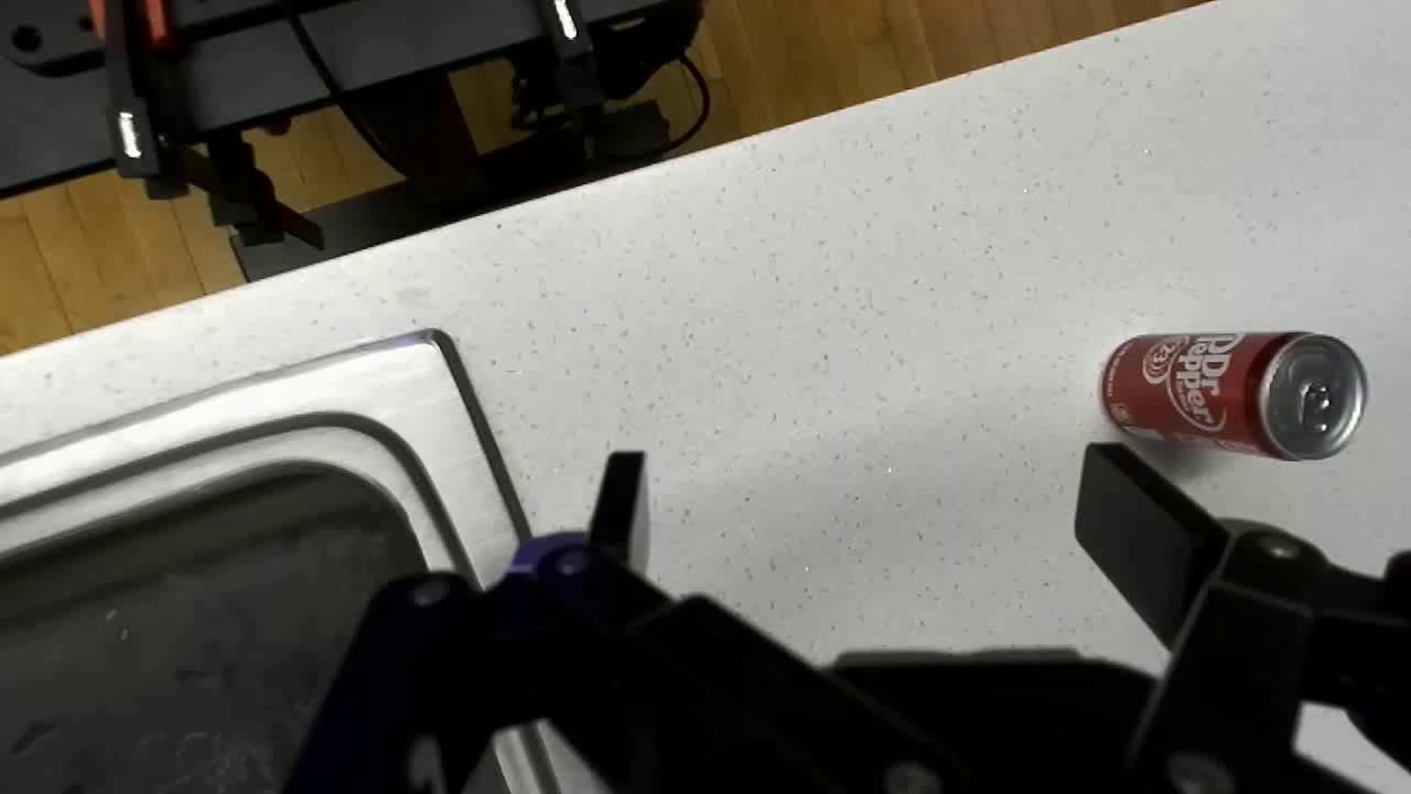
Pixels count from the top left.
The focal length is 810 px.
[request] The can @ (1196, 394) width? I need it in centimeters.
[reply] Close to 5.6cm.
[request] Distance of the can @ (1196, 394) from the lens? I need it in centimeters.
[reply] I'd estimate 38.6cm.
